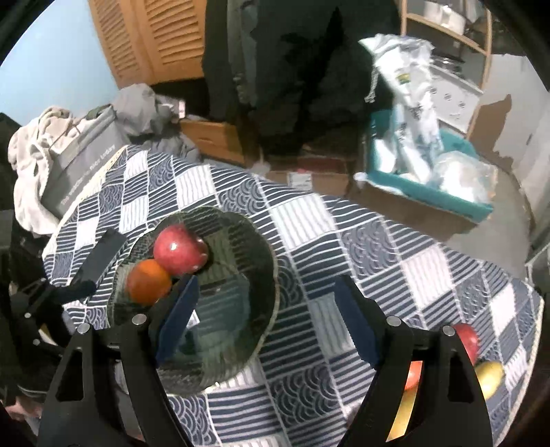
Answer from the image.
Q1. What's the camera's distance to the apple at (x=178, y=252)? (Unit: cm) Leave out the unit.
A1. 23.9

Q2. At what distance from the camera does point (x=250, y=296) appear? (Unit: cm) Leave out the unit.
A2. 24.8

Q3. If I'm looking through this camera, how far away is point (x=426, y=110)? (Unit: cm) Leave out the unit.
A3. 36.7

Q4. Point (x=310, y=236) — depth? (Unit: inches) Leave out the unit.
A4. 10.8

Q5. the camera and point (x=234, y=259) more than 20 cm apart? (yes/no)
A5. Yes

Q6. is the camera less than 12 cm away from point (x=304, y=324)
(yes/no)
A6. No

